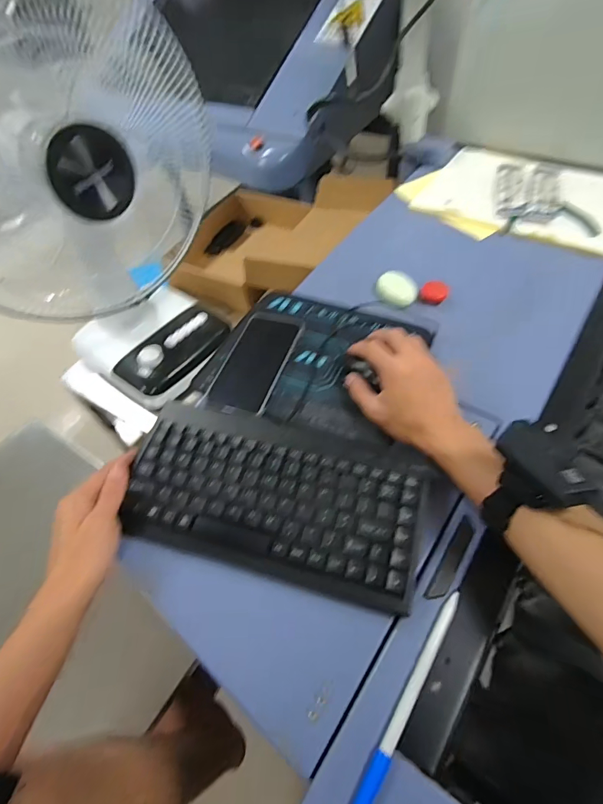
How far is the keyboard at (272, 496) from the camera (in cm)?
40.5
